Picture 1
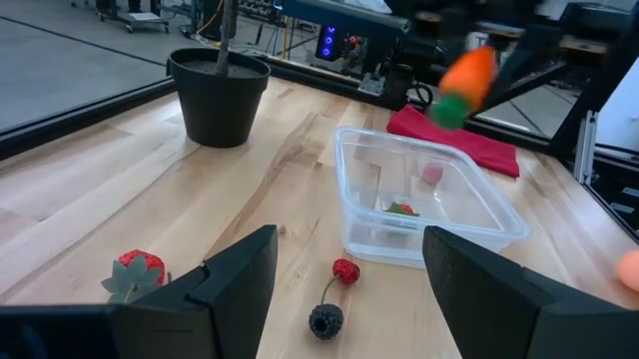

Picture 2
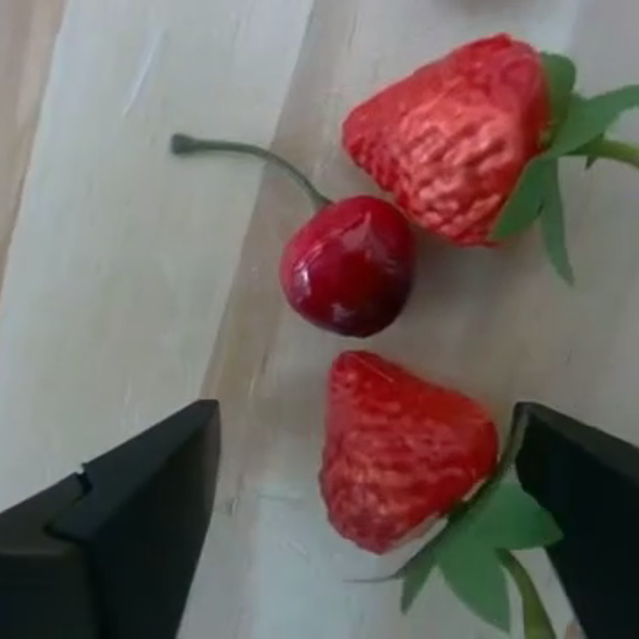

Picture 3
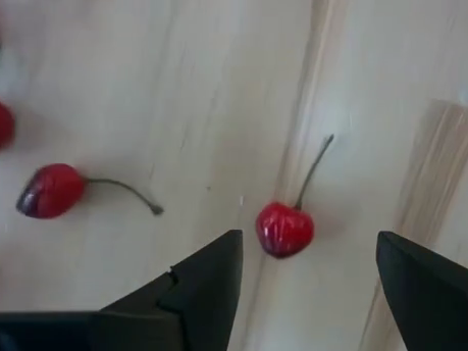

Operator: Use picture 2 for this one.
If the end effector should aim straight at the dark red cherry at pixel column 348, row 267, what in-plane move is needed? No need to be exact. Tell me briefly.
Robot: 0.00 metres left and 0.03 metres up.
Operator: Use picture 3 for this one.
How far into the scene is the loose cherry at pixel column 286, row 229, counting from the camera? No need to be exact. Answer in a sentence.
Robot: It's 0.13 metres away.
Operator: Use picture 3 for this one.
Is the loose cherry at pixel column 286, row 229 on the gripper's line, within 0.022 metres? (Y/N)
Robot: Y
